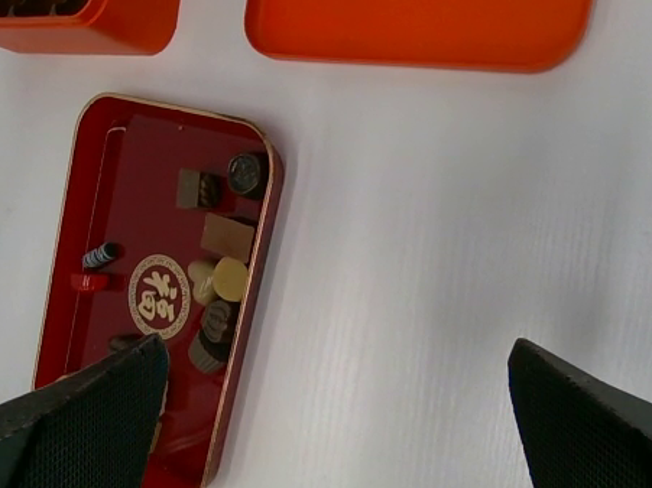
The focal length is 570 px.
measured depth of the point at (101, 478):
11.0 cm.
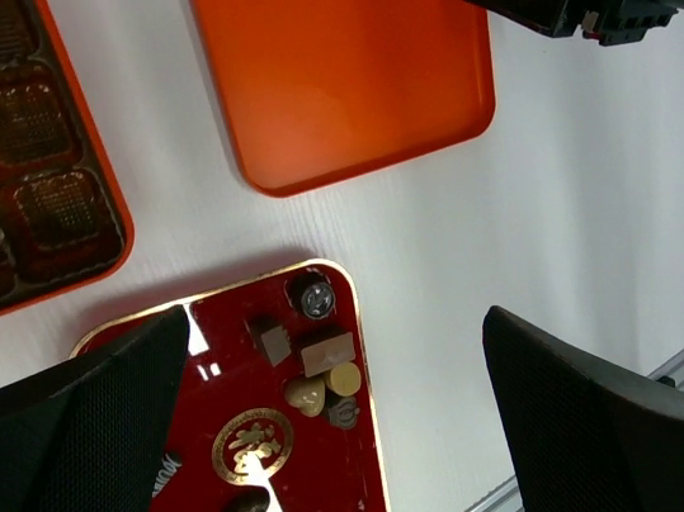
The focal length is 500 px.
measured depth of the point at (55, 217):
23.8 cm.
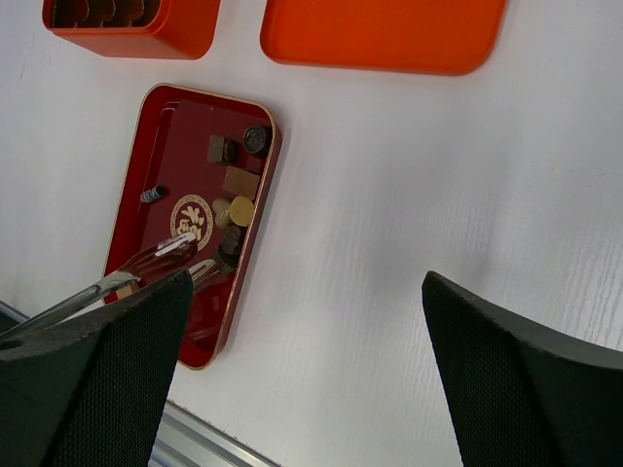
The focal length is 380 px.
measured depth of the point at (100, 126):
43.4 cm.
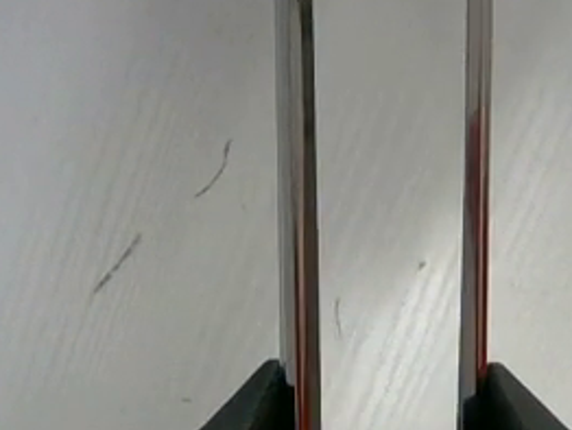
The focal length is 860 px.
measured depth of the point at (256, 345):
25.9 cm.
